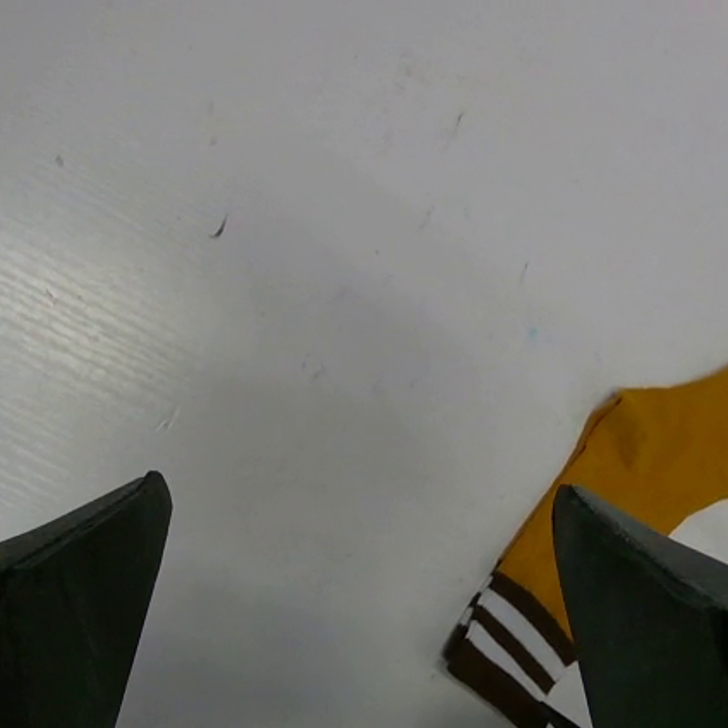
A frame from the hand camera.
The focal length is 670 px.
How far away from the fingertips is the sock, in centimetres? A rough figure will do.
31
